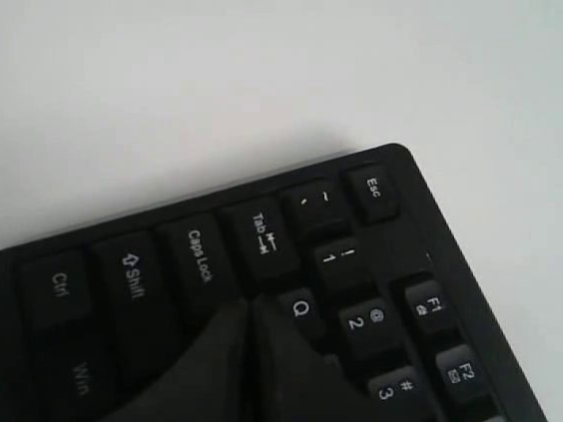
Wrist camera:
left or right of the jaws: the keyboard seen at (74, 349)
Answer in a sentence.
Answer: To bring the tool in line with the keyboard seen at (74, 349), nudge it left.
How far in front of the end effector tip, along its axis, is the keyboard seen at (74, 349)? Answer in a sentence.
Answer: Projected onto the approach axis, the distance from the fingertips to the keyboard seen at (74, 349) comes to 0.5 centimeters.
